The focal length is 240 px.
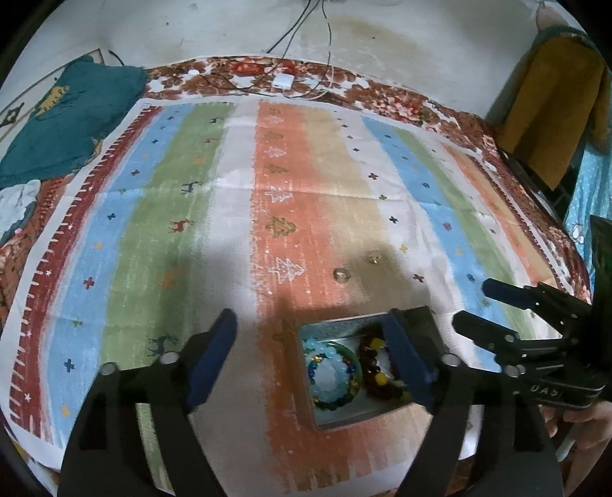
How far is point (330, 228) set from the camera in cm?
34.1

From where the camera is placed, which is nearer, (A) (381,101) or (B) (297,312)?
(B) (297,312)

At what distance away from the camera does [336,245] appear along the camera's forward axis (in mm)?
325

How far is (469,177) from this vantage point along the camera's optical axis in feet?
2.027

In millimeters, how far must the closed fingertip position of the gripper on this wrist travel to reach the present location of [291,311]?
128

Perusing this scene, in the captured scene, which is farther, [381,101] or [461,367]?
[381,101]

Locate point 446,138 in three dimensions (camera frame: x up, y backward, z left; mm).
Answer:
(485, -791, -580)

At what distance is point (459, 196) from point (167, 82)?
0.999m

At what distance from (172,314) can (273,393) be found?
0.439 feet

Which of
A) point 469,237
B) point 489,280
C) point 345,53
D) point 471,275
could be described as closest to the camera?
point 489,280

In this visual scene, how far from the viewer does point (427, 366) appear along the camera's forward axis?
7.5 cm

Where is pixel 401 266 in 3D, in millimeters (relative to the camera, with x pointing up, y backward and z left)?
(-20, -327, -134)

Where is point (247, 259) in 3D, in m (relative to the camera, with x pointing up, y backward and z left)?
(-0.008, -0.278, 0.076)

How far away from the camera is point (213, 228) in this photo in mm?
294

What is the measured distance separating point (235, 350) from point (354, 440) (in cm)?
15.3

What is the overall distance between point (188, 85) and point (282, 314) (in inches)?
31.61

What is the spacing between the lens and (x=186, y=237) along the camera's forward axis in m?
0.275

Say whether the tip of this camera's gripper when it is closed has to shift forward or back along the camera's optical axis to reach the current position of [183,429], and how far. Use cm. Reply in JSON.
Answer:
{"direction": "back", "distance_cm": 8.8}

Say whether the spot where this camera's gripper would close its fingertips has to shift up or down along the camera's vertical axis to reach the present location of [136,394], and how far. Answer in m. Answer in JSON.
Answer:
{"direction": "down", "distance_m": 0.017}

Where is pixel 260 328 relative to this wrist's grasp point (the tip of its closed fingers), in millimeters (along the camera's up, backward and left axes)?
(-44, -103, 52)

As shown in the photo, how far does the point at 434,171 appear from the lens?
21.55 inches

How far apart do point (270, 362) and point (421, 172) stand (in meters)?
0.535

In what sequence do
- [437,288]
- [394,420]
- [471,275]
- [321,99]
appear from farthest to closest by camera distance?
[321,99]
[471,275]
[437,288]
[394,420]

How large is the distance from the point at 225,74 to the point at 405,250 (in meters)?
0.846

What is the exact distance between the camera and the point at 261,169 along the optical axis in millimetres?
387

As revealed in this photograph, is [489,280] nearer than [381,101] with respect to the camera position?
Yes

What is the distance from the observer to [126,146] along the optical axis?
364 mm
